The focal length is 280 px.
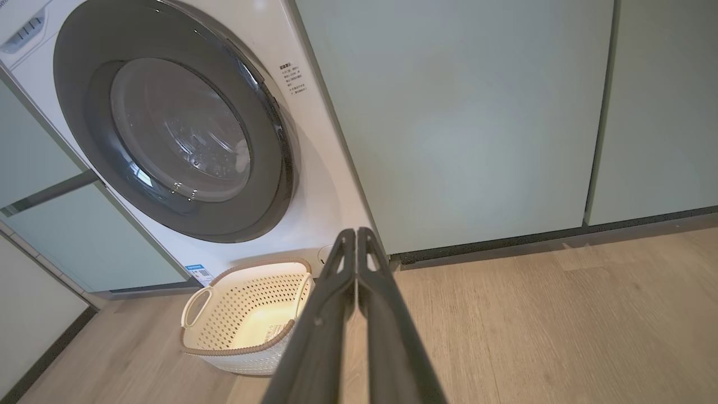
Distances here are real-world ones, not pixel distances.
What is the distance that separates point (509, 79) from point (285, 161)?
14.93 inches

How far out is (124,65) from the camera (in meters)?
0.473

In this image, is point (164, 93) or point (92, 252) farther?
point (92, 252)

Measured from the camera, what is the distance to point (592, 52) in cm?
36.6

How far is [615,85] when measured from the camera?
0.386 m

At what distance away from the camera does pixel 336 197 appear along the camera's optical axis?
567mm

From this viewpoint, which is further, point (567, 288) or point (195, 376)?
point (195, 376)

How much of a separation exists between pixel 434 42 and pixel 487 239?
16.02 inches

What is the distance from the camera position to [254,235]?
61.0cm

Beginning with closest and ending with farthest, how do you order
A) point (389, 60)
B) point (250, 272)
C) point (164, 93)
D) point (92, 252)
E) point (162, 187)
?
1. point (389, 60)
2. point (164, 93)
3. point (162, 187)
4. point (250, 272)
5. point (92, 252)

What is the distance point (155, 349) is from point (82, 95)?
0.689 metres

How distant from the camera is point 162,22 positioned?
383 millimetres

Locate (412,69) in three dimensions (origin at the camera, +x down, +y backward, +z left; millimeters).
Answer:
(-197, -410, -84)

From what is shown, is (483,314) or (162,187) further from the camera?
(162,187)

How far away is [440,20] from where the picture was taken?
36.8 cm

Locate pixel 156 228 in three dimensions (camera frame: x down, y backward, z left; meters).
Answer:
(0.074, -0.707, 0.522)

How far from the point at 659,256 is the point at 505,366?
15.56 inches

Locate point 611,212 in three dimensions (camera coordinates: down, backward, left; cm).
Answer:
(2.3, -50.7, -49.1)

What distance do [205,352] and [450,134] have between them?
23.31 inches

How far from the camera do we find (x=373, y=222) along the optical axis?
0.604m

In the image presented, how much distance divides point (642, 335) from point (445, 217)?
1.221 ft

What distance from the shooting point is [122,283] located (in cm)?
90.8

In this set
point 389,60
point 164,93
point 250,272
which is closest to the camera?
point 389,60
